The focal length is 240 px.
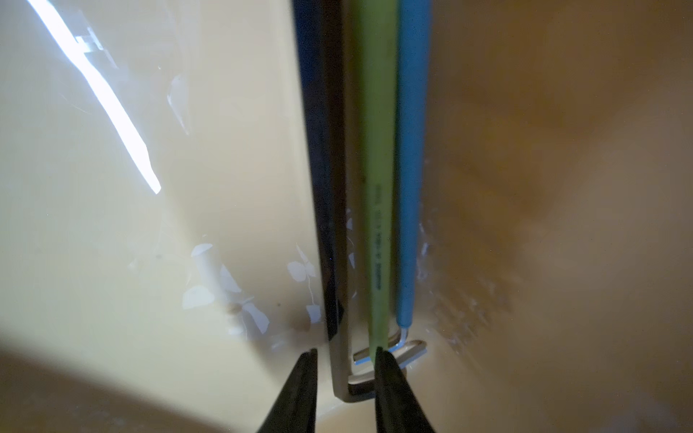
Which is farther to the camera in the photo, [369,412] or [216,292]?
[369,412]

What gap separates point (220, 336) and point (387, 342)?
0.232 feet

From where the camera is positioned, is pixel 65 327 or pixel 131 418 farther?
pixel 131 418

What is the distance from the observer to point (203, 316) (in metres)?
0.073

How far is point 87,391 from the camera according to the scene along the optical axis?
0.077 m

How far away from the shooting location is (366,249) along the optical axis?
75 millimetres

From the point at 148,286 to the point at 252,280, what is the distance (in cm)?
2.5

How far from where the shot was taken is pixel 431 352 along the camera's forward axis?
0.114m

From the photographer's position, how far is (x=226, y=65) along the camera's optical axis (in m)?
0.045

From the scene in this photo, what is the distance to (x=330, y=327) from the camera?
0.311 ft

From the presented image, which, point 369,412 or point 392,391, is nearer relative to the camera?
point 392,391

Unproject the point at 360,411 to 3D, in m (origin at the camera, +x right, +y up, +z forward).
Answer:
(0.009, -0.095, 0.130)

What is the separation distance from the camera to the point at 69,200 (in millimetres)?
49

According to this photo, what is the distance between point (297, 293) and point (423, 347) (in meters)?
0.073

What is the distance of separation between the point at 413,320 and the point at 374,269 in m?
0.049

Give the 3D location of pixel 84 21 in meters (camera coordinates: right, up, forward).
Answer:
(-0.042, 0.030, 0.040)

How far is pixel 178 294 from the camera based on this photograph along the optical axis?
0.217 feet
